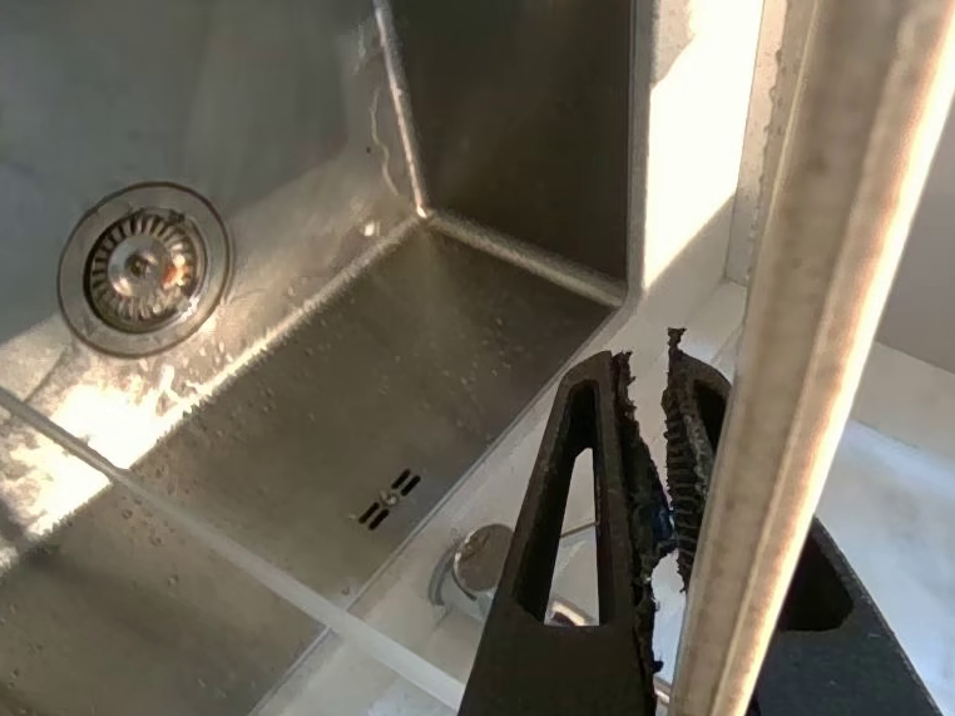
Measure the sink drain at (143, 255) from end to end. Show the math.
Actual size ≈ 11.1 cm
Edges: (143, 184), (143, 354)
Apparent size = 354 − 184 = 170 px
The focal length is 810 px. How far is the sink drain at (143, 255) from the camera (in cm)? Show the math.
Depth = focal length × actual size / apparent size = 810 × 11.1 / 170 = 52.9 cm
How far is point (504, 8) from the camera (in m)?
0.525
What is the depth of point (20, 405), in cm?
47.2
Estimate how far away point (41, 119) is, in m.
0.418
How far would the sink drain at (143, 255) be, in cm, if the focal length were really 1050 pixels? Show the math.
Depth = focal length × actual size / apparent size = 1050 × 11.1 / 170 = 68.6 cm
